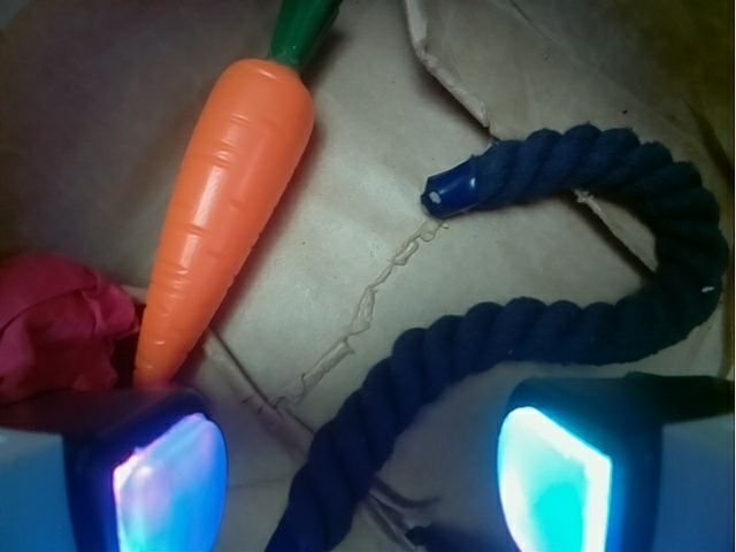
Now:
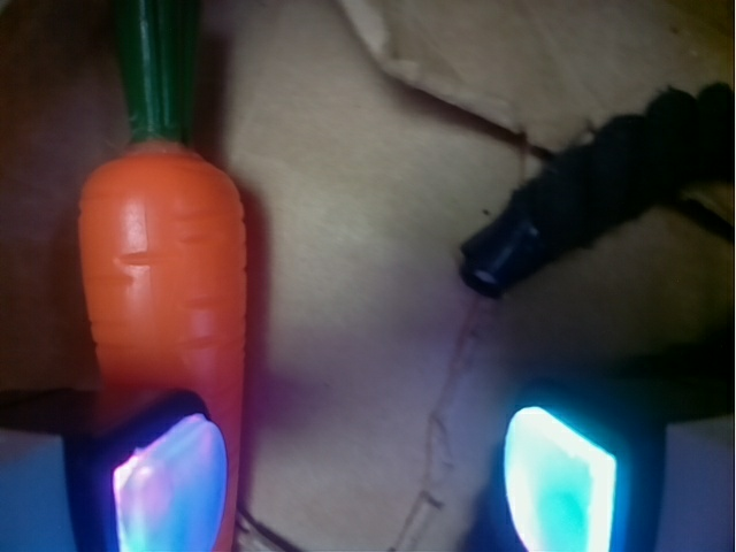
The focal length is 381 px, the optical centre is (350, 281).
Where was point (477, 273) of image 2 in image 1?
[431, 194]
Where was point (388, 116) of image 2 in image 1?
[410, 94]
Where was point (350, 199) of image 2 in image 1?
[367, 133]
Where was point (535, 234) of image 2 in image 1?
[473, 181]
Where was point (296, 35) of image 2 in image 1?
[371, 27]
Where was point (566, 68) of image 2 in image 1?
[533, 107]
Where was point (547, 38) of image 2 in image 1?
[528, 86]
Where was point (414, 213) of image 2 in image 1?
[404, 155]
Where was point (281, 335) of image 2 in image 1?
[287, 199]
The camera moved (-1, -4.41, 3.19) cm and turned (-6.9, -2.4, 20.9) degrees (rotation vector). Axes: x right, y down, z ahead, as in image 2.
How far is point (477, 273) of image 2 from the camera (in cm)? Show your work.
Same point in image 1: (431, 194)
Lens distortion: small
Without the rotation = (431, 194) rotated by (6.9, 2.4, -20.9) degrees = (404, 116)
Parallax in y = 116 - 273 = -157 px
Pixels from centre = 116 - 281 = -165 px
Depth = (focal length × move down - pixels from centre × move ahead) / parallax = (381 × (-4.41) - (-165) × 3.19) / (-157) = (-1680.21 - (-526.35)) / (-157) = -1153.86 / (-157) = 7.3 cm
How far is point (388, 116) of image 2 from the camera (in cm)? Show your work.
Same point in image 1: (410, 94)
Lens distortion: small
Without the rotation = (410, 94) rotated by (6.9, 2.4, -20.9) degrees = (346, 20)
Parallax in y = 20 - 116 = -96 px
Pixels from centre = 20 - 281 = -261 px
Depth = (focal length × move down - pixels from centre × move ahead) / parallax = (381 × (-4.41) - (-261) × 3.19) / (-96) = (-1680.21 - (-832.59)) / (-96) = -847.62 / (-96) = 8.8 cm
